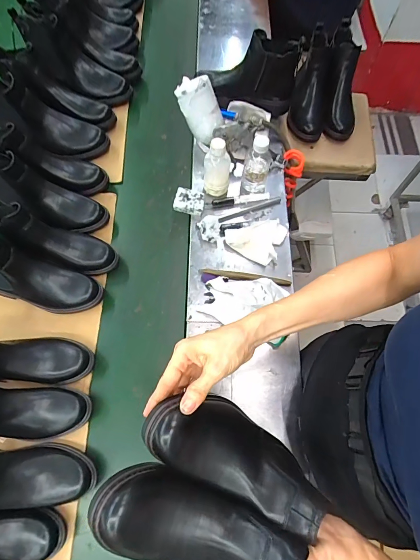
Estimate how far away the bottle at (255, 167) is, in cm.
68.4
